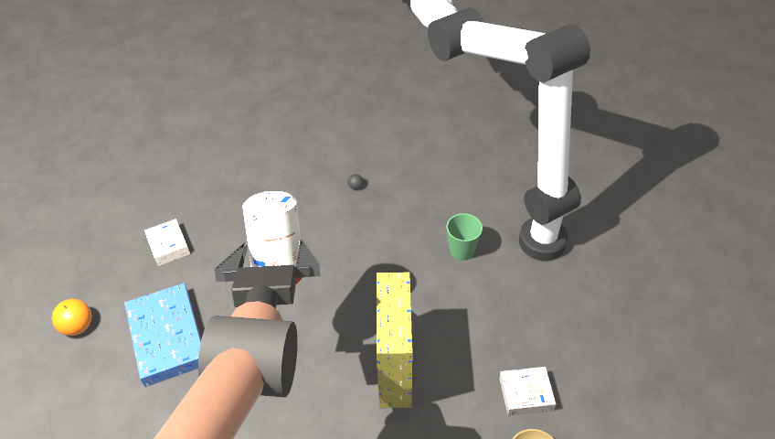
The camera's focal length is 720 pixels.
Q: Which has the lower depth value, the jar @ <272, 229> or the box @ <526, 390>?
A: The jar
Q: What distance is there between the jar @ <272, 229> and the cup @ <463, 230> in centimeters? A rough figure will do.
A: 54 cm
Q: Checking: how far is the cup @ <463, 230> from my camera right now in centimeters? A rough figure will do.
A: 154 cm
